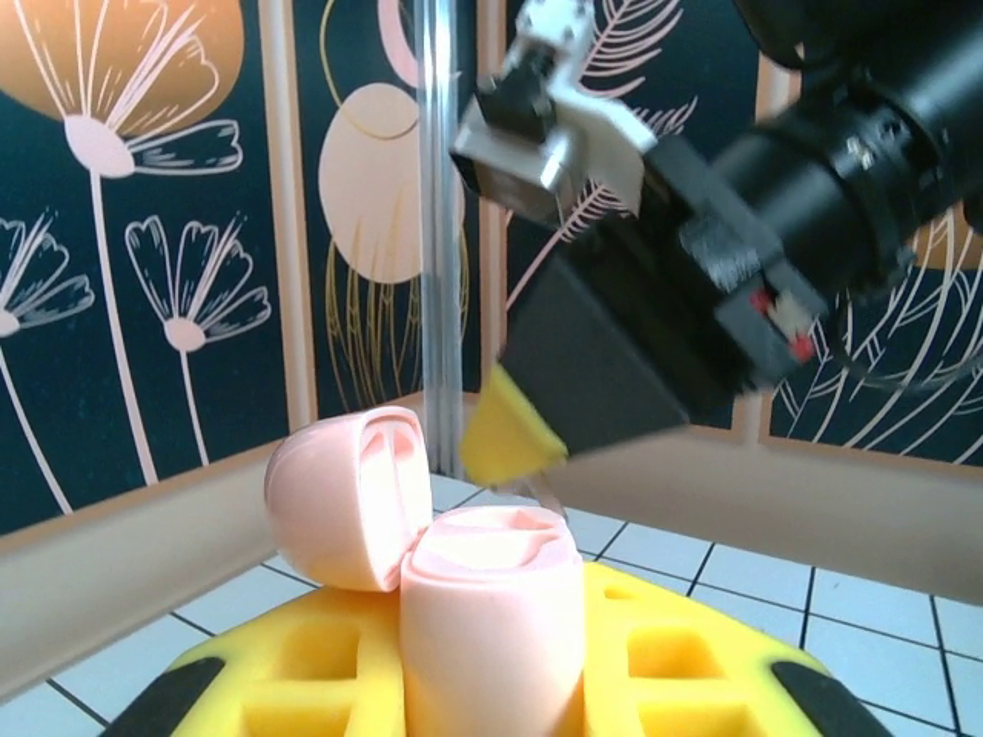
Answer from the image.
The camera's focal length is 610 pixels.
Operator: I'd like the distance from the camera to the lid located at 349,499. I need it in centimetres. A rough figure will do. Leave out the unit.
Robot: 7
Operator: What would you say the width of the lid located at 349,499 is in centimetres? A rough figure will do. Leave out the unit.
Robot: 2
